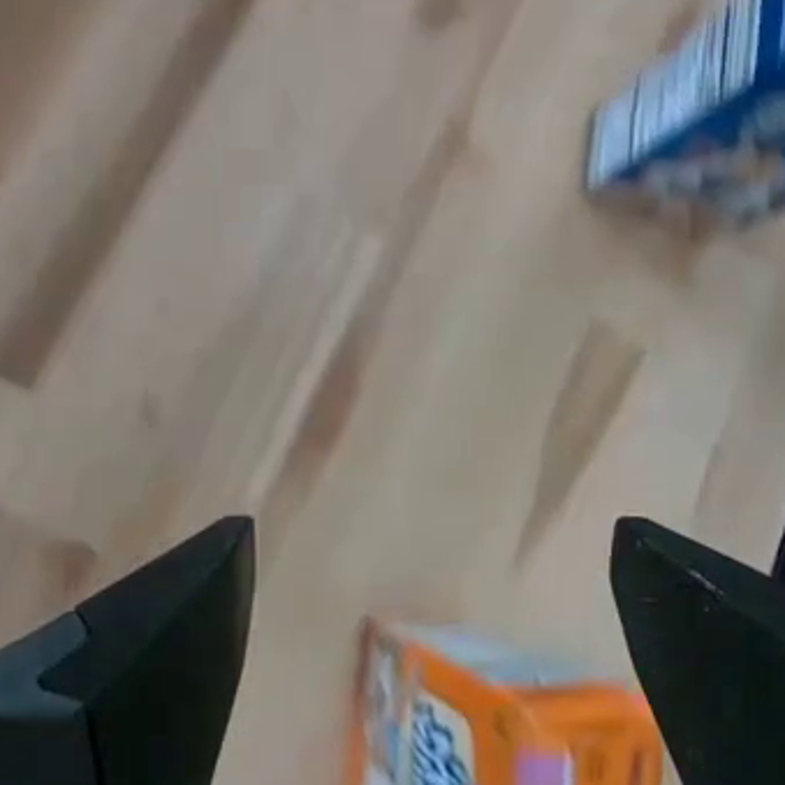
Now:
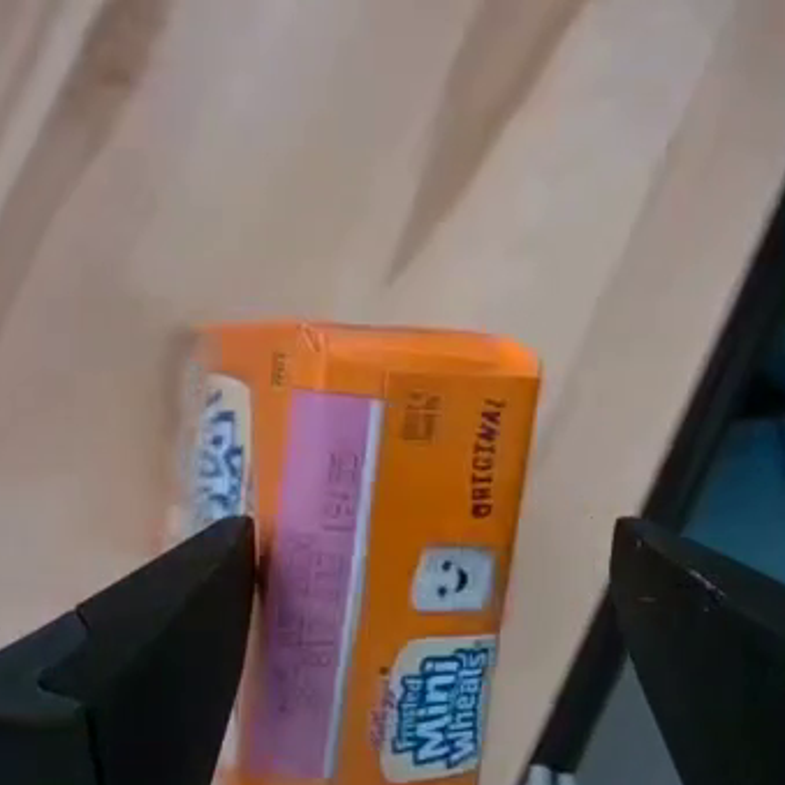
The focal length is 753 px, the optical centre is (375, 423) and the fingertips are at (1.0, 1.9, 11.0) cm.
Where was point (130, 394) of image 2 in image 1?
[331, 671]
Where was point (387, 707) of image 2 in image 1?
out of view
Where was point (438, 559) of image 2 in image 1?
out of view
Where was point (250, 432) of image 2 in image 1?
[472, 759]
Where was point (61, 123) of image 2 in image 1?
[285, 475]
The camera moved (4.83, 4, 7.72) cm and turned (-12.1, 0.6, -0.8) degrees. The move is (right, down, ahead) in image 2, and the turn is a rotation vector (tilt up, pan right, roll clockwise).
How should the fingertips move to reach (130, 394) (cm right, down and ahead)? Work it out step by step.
In image 1: (331, 671)
Lens distortion: small
Without the rotation = (331, 671) rotated by (12.1, -0.6, 0.8) degrees = (323, 503)
Disparity in x = 323 − 130 = 193 px
Pixels from centre = 323 − 375 = -52 px
Depth = (focal length × move right − pixels from centre × move ahead) ÷ disparity = (753 × 4.83 − (-52) × 7.72) ÷ 193 = (3636.99 − (-401.44)) ÷ 193 = 4038.43 ÷ 193 = 20.9 cm
Right of the camera = (x − centre x) × depth ÷ focal length = (130 − 375) × 20.9 ÷ 753 = -6.8 cm
Down from the camera = (y − centre y) × depth ÷ focal length = (394 − 423) × 20.9 ÷ 753 = -0.8 cm
Offset = (right, down, depth) − fingertips = (-6.8, -0.8, 20.9) − (1.0, 1.9, 11.0) = (-7.8, -2.7, 9.9) cm
Would closing now pinch that exact spot? no
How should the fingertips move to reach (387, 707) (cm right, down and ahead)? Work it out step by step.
In image 1: out of view, so can't triangulate
Depth by eye ≈ 10.3 cm
Right of the camera = (x − centre x) × depth ÷ focal length = (387 − 375) × 10.3 ÷ 753 = 0.2 cm
Down from the camera = (y − centre y) × depth ÷ focal length = (707 − 423) × 10.3 ÷ 753 = 3.9 cm
Offset = (right, down, depth) − fingertips = (0.2, 3.9, 10.3) − (1.0, 1.9, 11.0) = (-0.8, 2.0, -0.7) cm
Would closing now pinch that exact spot? maybe
